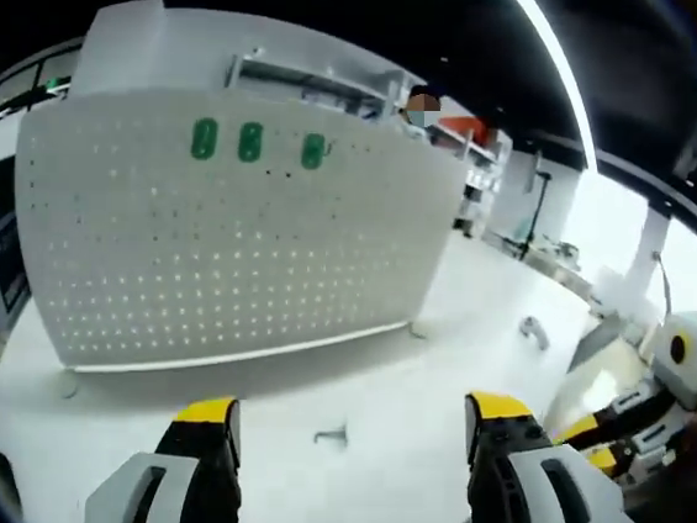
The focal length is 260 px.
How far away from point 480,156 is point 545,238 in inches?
68.54

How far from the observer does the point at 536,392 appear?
407 millimetres

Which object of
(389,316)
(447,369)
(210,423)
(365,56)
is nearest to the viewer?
(210,423)

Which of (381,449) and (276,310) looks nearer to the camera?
(381,449)

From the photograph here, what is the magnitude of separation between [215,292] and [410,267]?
0.342 m

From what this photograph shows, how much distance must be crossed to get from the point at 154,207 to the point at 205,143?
0.289 feet

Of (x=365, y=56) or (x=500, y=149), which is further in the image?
(x=500, y=149)

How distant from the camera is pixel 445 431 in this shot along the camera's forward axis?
316 mm

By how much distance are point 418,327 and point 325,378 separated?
0.273 metres

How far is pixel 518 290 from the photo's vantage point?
999 mm

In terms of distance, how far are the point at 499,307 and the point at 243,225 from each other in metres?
0.823

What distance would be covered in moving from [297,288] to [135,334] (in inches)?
9.99

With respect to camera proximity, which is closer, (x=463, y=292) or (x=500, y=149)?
(x=463, y=292)

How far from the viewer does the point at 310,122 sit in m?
0.277

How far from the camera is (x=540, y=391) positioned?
411 mm

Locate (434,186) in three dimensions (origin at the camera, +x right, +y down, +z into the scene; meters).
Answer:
(0.150, -0.131, 0.429)

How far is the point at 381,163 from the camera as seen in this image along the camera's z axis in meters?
0.353

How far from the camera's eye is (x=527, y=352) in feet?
1.820

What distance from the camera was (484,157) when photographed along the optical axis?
12.578 ft

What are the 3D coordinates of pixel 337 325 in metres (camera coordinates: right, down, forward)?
(-0.020, 0.112, 0.455)

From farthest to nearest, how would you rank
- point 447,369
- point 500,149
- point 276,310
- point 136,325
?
1. point 500,149
2. point 447,369
3. point 276,310
4. point 136,325

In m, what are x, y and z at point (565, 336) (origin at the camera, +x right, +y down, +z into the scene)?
(0.792, 0.257, 0.683)

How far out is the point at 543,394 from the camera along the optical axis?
15.89 inches
